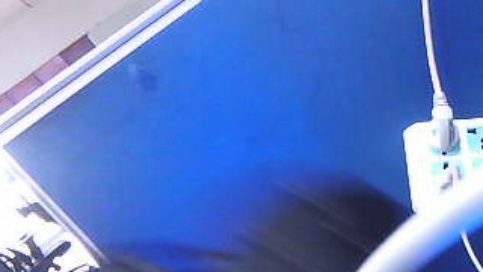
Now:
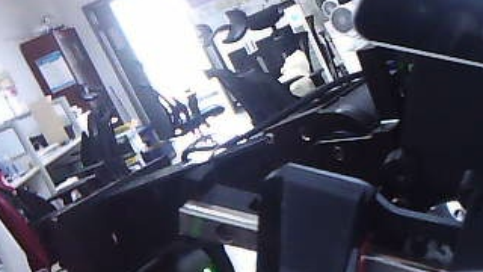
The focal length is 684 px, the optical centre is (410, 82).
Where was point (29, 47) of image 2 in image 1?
out of view
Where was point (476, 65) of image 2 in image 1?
moved
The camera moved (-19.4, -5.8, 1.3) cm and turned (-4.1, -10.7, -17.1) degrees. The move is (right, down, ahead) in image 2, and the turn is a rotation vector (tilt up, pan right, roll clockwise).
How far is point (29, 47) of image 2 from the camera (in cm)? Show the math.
Match in image 1: out of view, so can't triangulate
Depth ≈ 623.4 cm
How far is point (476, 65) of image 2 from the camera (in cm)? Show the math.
Match in image 1: it moved, so can't triangulate
Depth ≈ 18.3 cm
